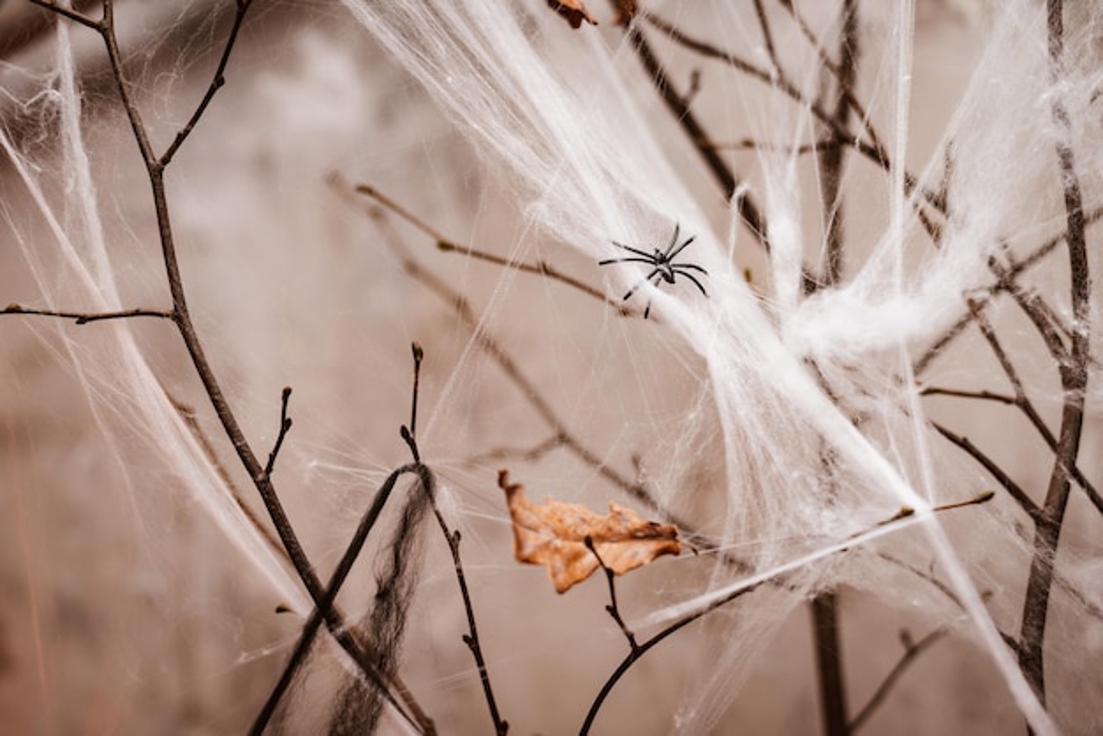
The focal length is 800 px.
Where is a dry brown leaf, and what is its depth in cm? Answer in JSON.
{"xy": [571, 532], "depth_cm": 30.4}
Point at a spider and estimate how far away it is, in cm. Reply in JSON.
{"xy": [659, 264], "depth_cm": 35.2}
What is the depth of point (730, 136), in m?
0.38
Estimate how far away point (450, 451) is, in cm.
36.8
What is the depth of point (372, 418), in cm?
38.4
